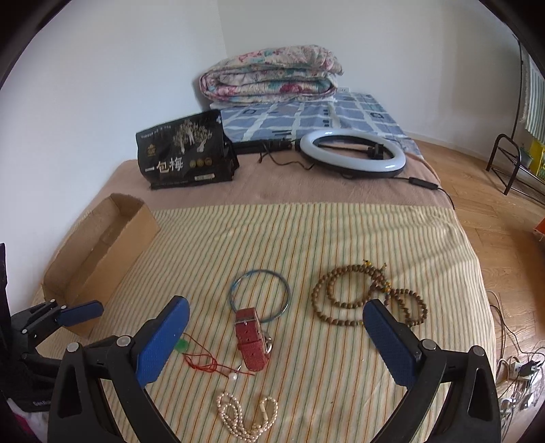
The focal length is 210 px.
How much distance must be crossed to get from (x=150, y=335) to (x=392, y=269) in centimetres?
26.3

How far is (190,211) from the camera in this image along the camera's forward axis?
1.183ft

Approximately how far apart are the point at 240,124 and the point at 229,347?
0.753m

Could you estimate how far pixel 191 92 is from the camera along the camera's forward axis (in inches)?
35.22

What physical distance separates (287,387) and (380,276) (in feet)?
0.523

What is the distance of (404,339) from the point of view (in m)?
0.065

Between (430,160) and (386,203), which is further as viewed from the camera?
(430,160)

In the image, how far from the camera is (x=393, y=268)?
0.237 metres

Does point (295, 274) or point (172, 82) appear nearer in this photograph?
point (295, 274)

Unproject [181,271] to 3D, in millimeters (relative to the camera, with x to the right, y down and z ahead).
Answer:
(-133, 50, 276)

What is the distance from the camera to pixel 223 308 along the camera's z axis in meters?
0.232

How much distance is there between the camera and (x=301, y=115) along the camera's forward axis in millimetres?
749

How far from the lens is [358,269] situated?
0.235 m

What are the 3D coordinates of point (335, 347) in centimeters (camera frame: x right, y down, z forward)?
(6.3, 11.4, 18.9)

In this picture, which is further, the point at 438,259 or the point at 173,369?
the point at 438,259

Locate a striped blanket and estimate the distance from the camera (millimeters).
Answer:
(307, 239), 286 millimeters

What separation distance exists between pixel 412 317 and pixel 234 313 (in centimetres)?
20.9

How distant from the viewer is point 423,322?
7.06 inches
